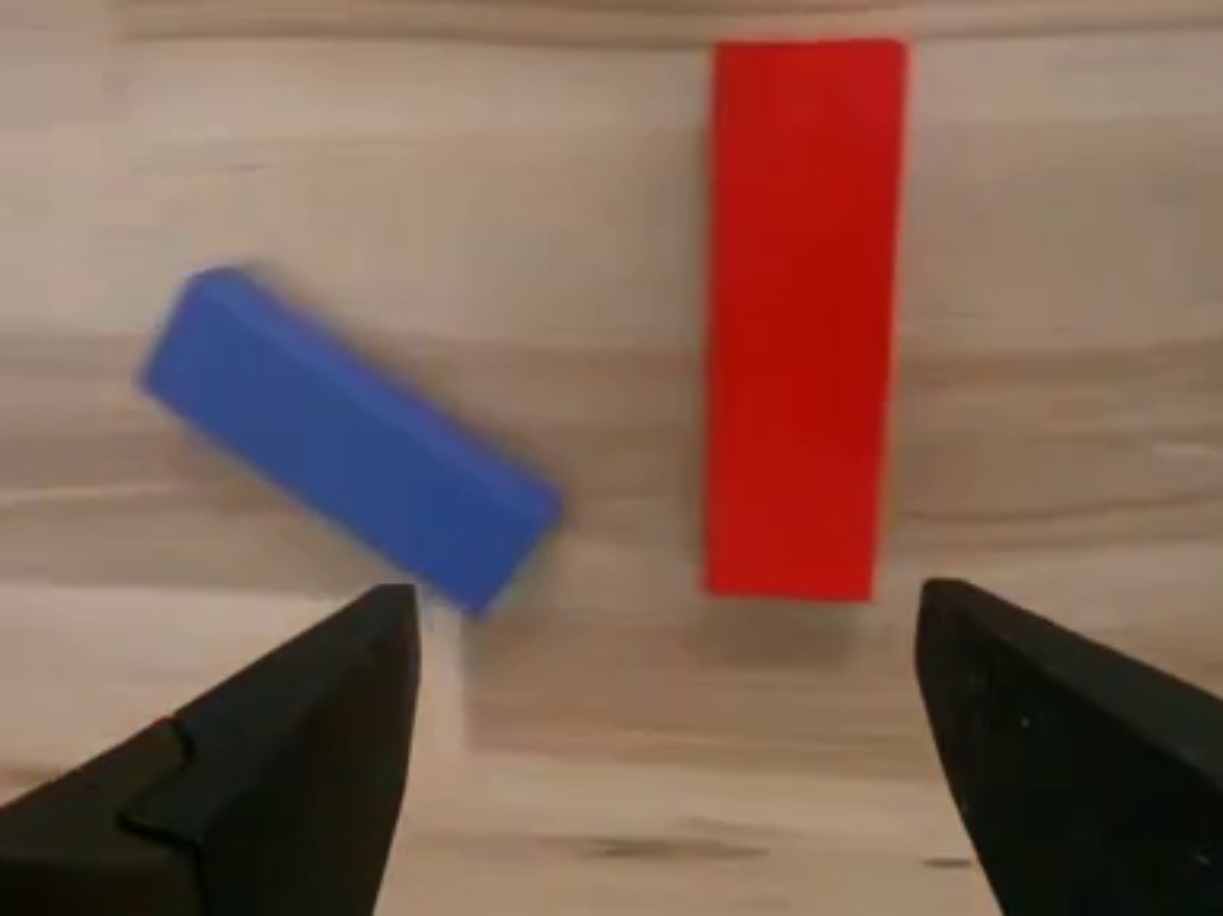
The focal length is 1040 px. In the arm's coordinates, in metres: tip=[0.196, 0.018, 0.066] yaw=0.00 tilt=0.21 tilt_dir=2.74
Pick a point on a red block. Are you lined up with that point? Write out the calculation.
Red block: pixel (799, 317)
Where the gripper would land: (725, 448)
Error right in the image ≈ 0.011 m
Error up in the image ≈ 0.023 m
Image right, in the arm's axes = (cos(yaw), sin(yaw)) = (cos(0.00), sin(0.00)) = (1.000, 0.000)
Image up, in the arm's axes = (-sin(yaw), cos(yaw)) = (0.000, 1.000)
Move = error right × image right + error up × image up = 0.011 × (1.000, 0.000) + 0.023 × (0.000, 1.000) = (0.011, 0.023) m
Target = tip + move = (0.196, 0.018) + (0.011, 0.023) = (0.207, 0.041) m
Distance to move = √(0.011² + 0.023²) = 0.025 m
Lined up (within 0.02 m)? 0.025 ≥ 0.02, so no
